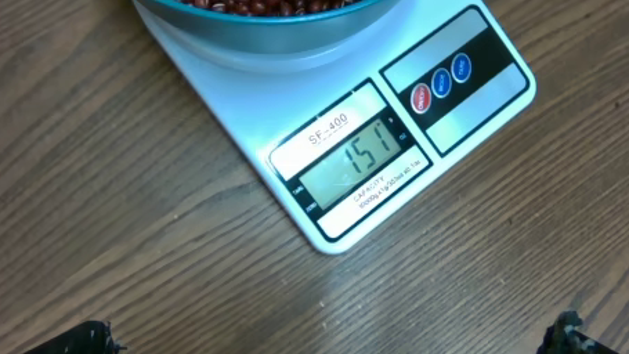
(1) Could you estimate how far pixel (299, 314) is from the camera in centimetres? No need to be exact.
Solution: The distance between the lens and pixel (299, 314) is 23 centimetres.
(2) Would pixel (573, 353) be farther from the viewpoint than pixel (610, 123)?
Solution: no
(3) Range to pixel (604, 138) in centimetres? No need to be exact.
Solution: The photo places pixel (604, 138) at a depth of 25 centimetres.
(4) Give me the depth of pixel (574, 22). (Unit: centimetres) No need to be exact.
Solution: The estimated depth of pixel (574, 22) from the camera is 27 centimetres.
